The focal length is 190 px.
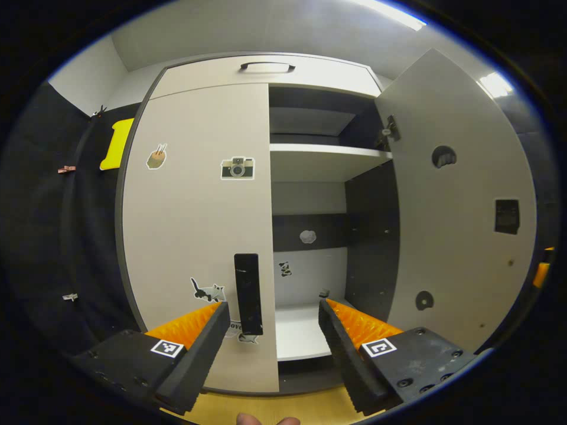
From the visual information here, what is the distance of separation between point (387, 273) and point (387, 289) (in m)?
0.041

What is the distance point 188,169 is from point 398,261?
0.409m

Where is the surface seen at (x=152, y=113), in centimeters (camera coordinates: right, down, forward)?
(-25.3, -22.3, 25.4)

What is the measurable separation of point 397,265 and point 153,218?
17.21 inches

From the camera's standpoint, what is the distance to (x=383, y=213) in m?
0.372

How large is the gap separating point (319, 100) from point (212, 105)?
23.4cm

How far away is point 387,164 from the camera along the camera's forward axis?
0.340m

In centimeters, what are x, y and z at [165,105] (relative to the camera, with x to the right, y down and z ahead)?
(-22.6, -24.0, 25.9)

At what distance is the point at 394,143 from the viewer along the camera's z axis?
288 millimetres

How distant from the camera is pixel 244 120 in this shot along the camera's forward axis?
27.3 cm

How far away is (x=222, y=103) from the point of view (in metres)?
0.273

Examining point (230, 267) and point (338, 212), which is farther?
point (338, 212)

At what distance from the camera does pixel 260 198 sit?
0.264m

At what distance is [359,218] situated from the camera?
19.55 inches

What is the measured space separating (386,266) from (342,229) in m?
0.250

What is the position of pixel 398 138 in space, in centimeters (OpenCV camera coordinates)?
(21.1, -15.2, 27.1)

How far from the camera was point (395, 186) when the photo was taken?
0.317m

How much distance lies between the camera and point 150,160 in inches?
9.72

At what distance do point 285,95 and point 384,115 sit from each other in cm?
21.2

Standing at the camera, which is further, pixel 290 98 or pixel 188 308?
pixel 290 98

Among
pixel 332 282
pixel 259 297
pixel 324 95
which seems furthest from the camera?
pixel 332 282

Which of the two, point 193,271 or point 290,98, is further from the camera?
point 290,98

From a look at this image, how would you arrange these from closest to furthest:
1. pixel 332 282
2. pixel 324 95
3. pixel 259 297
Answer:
pixel 259 297 → pixel 324 95 → pixel 332 282
